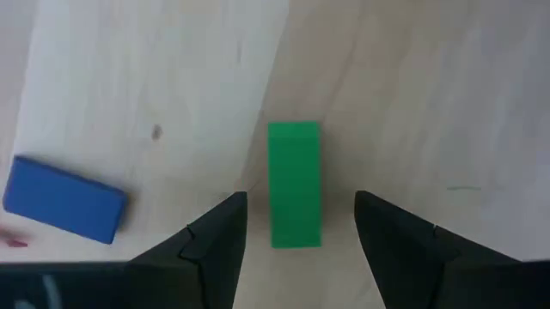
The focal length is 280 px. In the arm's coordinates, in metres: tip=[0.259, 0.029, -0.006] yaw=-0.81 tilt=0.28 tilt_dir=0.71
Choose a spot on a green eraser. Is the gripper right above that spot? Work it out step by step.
Green eraser: pixel (294, 184)
Going straight down, the gripper lands at: (302, 205)
Error right in the picture ≈ -0.003 m
Error up in the picture ≈ 0.008 m
Picture right, in the arm's axes = (cos(yaw), sin(yaw)) = (cos(-0.81), sin(-0.81)) = (0.689, -0.724)
Picture up, in the arm's axes = (-sin(yaw), cos(yaw)) = (0.724, 0.689)
Move = error right * picture right + error up * picture up = -0.003 * (0.689, -0.724) + 0.008 * (0.724, 0.689) = (0.004, 0.008) m
Target = tip + move = (0.259, 0.029) + (0.004, 0.008) = (0.263, 0.037) m
Length of the move = sqrt(0.004^2 + 0.008^2) = 0.009 m
Lined up (within 0.02 m)? 0.009 < 0.02, so yes
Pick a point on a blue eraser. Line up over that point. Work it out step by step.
Blue eraser: pixel (64, 210)
Going straight down, the gripper lands at: (302, 205)
Error right in the picture ≈ -0.097 m
Error up in the picture ≈ -0.003 m
Picture right, in the arm's axes = (cos(yaw), sin(yaw)) = (cos(-0.81), sin(-0.81)) = (0.689, -0.724)
Picture up, in the arm's axes = (-sin(yaw), cos(yaw)) = (0.724, 0.689)
Move = error right * picture right + error up * picture up = -0.097 * (0.689, -0.724) + (-0.003) * (0.724, 0.689) = (-0.069, 0.068) m
Target = tip + move = (0.259, 0.029) + (-0.069, 0.068) = (0.190, 0.097) m
Length of the move = sqrt((-0.069)^2 + 0.068^2) = 0.097 m
Lined up already (within 0.02 m)? 0.097 >= 0.02, so no
